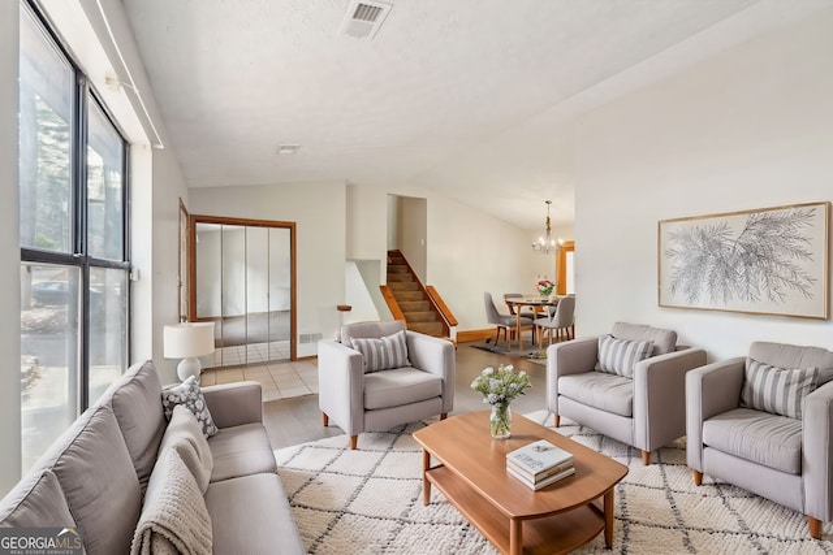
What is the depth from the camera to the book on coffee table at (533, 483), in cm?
182.8
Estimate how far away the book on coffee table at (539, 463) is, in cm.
189.5
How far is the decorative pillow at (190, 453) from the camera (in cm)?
168.8
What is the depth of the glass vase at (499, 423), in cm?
227.3
